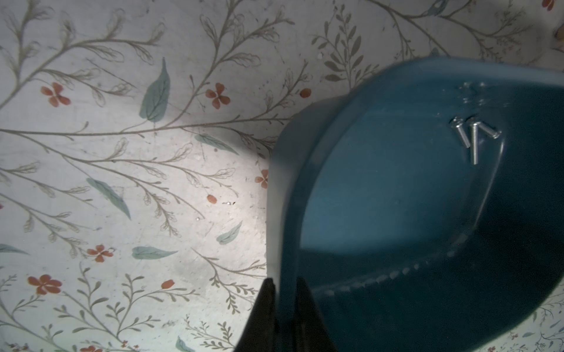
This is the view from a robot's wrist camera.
Operator: Need depth of point column 247, row 37 from the camera.
Robot: Around 11.9 centimetres
Operator: how far between point column 177, row 39 and point column 102, row 282
Robot: Around 17.8 centimetres
Operator: checking depth order, point column 212, row 33 or point column 102, row 282 nearer the camera?
Robot: Point column 212, row 33
Operator: Need the farther of point column 215, row 241 and point column 177, row 39 from the camera.
Robot: Point column 215, row 241
Operator: How far away does point column 488, row 314 sit from the point where this was shot?
Robot: Around 15.9 centimetres
Operator: What's the z-distance of point column 401, row 56 from the camera?
Robot: Around 14.0 centimetres
